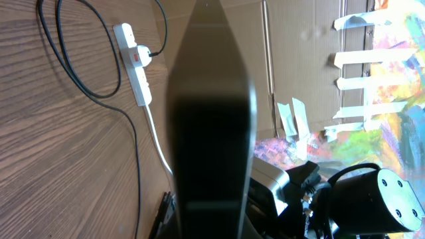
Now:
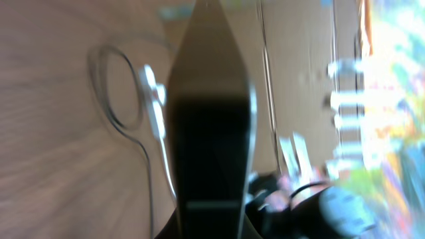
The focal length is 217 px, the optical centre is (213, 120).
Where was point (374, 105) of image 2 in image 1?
[381, 63]
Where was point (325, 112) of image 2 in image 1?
[327, 72]
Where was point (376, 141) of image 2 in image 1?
[379, 102]
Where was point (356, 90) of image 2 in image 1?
[364, 47]
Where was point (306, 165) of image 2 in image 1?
[304, 130]
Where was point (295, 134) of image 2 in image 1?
[294, 99]
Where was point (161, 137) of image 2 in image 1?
[147, 106]
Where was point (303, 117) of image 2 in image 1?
[303, 78]
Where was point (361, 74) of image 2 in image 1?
[371, 27]
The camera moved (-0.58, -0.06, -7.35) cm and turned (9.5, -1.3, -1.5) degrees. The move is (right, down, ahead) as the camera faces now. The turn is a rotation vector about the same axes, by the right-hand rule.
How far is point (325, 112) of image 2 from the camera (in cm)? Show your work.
In image 1: (327, 72)
Lens distortion: small
Without the rotation = (327, 72) rotated by (-9.5, 1.3, 1.5) degrees = (332, 111)
Shift in x = 332 - 325 = 7 px, too small to triangulate
Depth ≈ 101.9 cm
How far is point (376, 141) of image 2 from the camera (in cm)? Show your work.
In image 1: (379, 102)
Lens distortion: small
Without the rotation = (379, 102) rotated by (-9.5, 1.3, 1.5) degrees = (387, 143)
Shift in x = 387 - 376 = 11 px
Pixels from centre = 387 - 213 = 174 px
Depth = (focal length * move right - pixels from centre * move ahead) / shift = (217 * (-0.58) - 174 * (-7.35)) / 11 = (-125.86 - (-1278.9)) / 11 = 1153.04 / 11 = 104.8 cm
